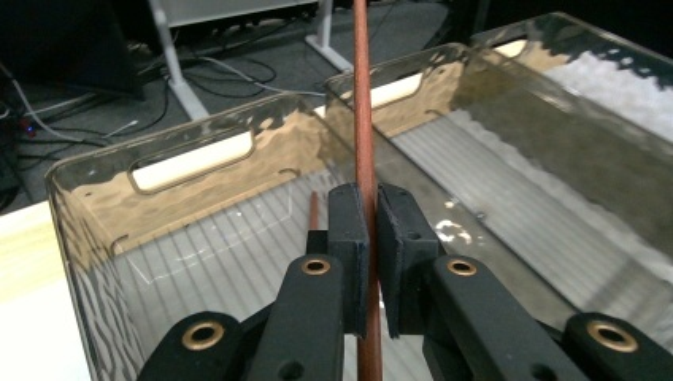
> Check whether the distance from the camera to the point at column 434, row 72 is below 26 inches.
yes
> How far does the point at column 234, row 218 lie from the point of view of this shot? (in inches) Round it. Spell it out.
ten inches
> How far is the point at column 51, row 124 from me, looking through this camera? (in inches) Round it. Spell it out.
forty-nine inches
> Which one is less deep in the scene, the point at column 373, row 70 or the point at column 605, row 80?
the point at column 373, row 70
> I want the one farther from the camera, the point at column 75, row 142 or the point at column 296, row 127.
the point at column 75, row 142
